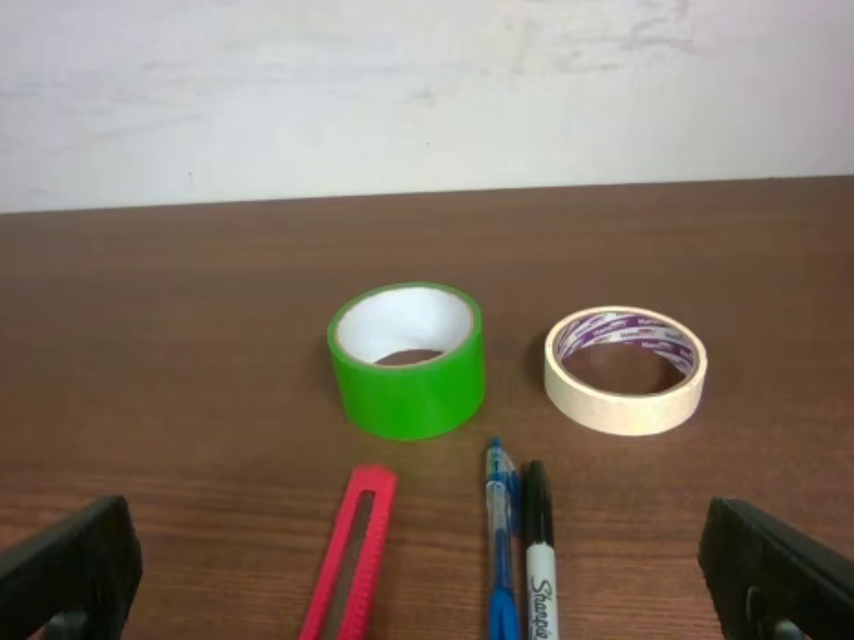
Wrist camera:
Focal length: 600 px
> Suppose a calibration error shifted a marker from the white tape roll at (x=615, y=412) to the green-edged tape roll at (x=412, y=401). In which direction is the shift, left or right?
left
> Judging by the camera image, is 'the gripper is not to the left of the white tape roll at (x=615, y=412)' true or false?
false
